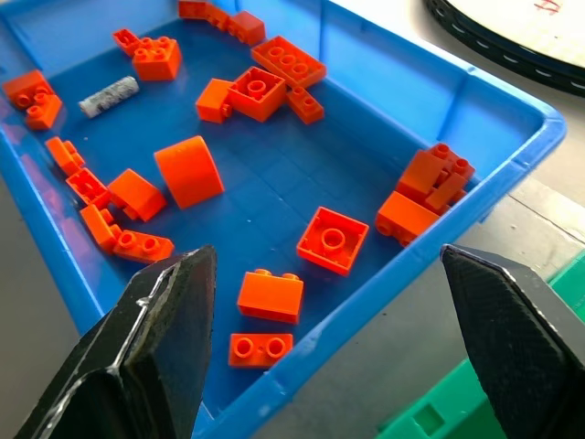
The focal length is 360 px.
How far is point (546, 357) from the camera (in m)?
0.061
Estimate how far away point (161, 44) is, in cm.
29.1
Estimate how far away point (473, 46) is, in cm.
29.5
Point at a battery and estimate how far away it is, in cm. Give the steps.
Position in the image: (109, 96)
Opposite edges: (82, 111), (136, 82)
Span in pixels = sqrt((136 - 82)**2 + (111 - 82)**2) = 61 px
Physical span ~ 4.7 cm
Depth = focal length * physical span / span in pixels = 360 * 4.7 / 61 = 27.7 cm
